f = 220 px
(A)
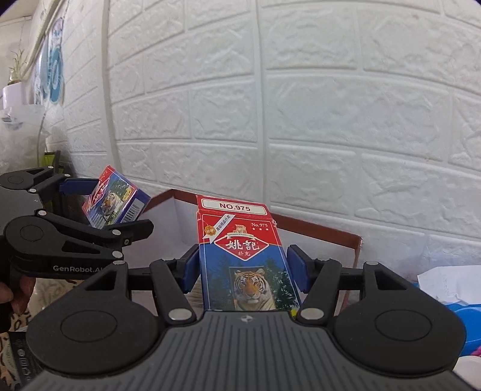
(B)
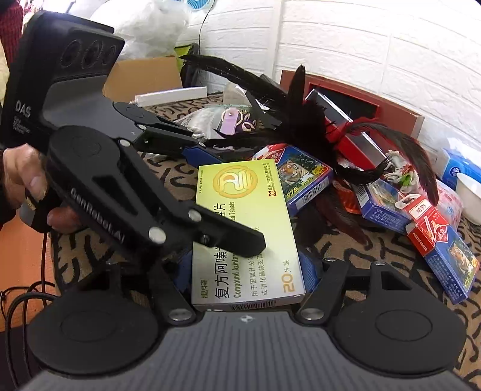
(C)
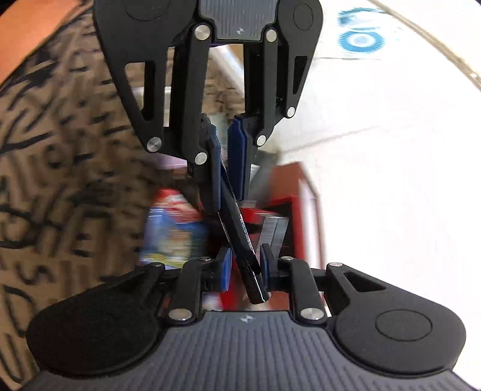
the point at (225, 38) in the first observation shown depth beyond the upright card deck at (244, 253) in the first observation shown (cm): 9
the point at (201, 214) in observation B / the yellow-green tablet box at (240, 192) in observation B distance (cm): 5
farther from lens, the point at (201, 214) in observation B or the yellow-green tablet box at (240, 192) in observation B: yellow-green tablet box at (240, 192) in observation B
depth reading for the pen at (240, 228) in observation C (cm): 14
